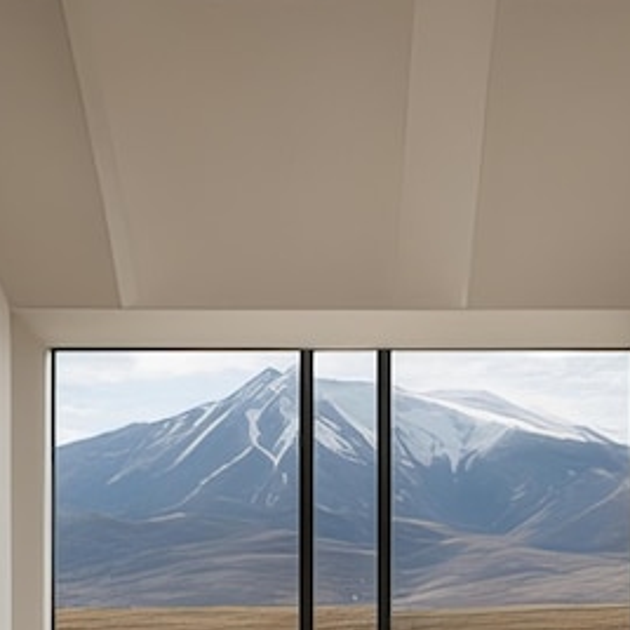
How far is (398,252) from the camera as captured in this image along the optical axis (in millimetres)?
8974

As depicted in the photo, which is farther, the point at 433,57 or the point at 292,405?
the point at 292,405

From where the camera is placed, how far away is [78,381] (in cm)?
1005

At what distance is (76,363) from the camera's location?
1007 cm

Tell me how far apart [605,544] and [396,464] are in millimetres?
1349

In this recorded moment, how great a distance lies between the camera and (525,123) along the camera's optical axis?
8.30 metres

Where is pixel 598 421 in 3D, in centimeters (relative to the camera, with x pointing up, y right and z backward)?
(-64, 170, -1007)

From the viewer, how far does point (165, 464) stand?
10026mm

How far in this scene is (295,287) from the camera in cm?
919

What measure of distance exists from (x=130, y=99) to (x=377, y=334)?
233 centimetres

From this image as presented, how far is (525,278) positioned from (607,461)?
1522mm

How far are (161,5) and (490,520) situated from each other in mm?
3972

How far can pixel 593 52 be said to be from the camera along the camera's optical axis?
7996 millimetres

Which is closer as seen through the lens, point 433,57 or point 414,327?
point 433,57

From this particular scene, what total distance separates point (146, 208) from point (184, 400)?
5.51 feet

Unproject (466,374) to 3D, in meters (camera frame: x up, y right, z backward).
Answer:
(-0.36, 0.91, -10.08)

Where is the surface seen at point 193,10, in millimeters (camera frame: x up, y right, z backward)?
(1371, -546, -7713)

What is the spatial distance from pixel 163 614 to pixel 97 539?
0.60m

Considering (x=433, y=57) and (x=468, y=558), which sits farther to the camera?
(x=468, y=558)

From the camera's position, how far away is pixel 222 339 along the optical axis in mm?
9844

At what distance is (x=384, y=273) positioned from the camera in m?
9.11
